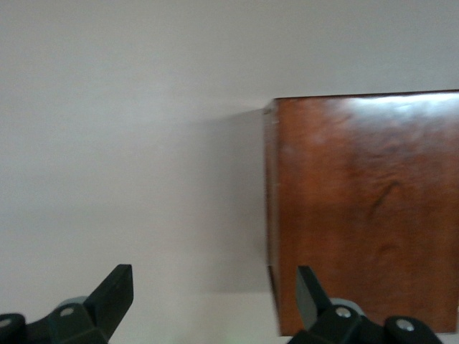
> How far must the jaws travel forward to reach the level of the box at 366,208 in inches? Roughly is fine. Just the number.
8
> What left-right shift would put the TCP in line with the box at 366,208 in inches? Roughly is fine.
right: 8
